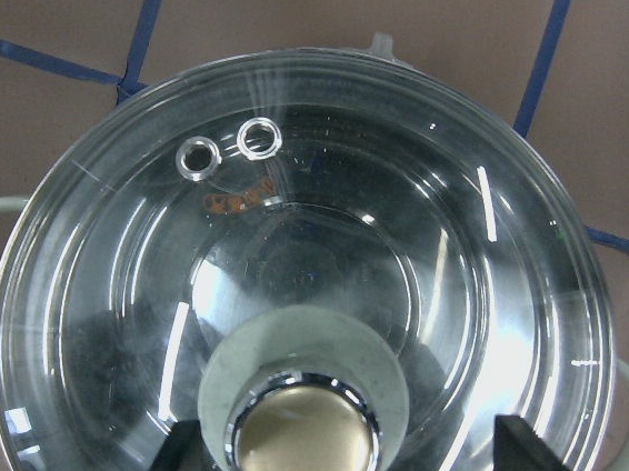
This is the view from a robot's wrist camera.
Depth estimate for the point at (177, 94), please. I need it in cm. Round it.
19 cm.

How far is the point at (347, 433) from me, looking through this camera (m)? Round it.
0.14 m.

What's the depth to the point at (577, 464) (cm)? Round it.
20 cm.

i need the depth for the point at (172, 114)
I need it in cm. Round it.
19 cm.

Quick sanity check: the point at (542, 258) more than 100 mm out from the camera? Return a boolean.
True

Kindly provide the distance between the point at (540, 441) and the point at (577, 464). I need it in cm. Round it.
10 cm.

